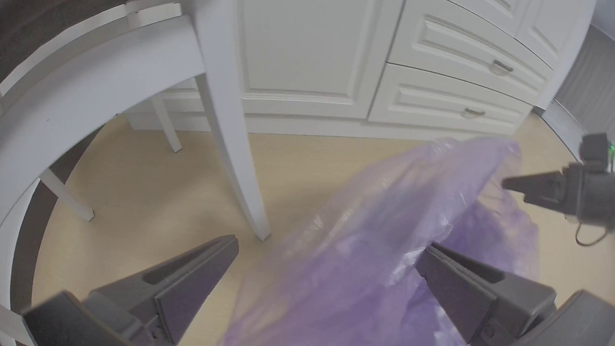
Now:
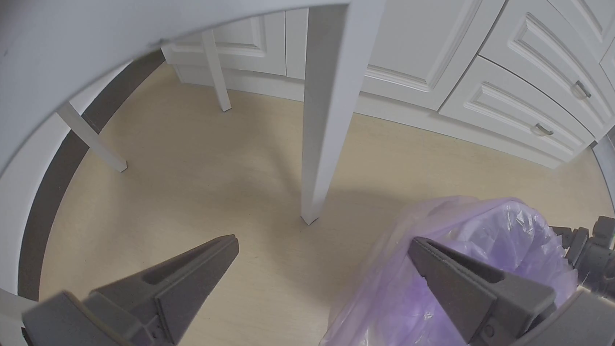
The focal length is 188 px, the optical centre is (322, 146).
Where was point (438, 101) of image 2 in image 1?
[364, 110]
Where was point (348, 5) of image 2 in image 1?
[205, 73]
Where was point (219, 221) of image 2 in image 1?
[183, 252]
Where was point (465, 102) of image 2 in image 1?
[389, 105]
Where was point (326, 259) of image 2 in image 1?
[284, 269]
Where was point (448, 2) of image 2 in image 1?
[349, 23]
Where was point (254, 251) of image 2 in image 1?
hidden
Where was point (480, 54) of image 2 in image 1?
[389, 61]
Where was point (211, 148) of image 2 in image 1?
[167, 187]
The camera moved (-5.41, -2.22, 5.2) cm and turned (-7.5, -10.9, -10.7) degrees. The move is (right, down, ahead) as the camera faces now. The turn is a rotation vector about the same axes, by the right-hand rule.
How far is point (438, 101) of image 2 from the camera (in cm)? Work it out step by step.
Match in image 1: (364, 110)
Lens distortion: too large to triangulate
Estimated depth ≈ 41.6 cm
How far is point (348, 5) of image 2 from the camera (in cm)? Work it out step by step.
Match in image 1: (205, 73)
Lens distortion: too large to triangulate
Estimated depth ≈ 5.9 cm
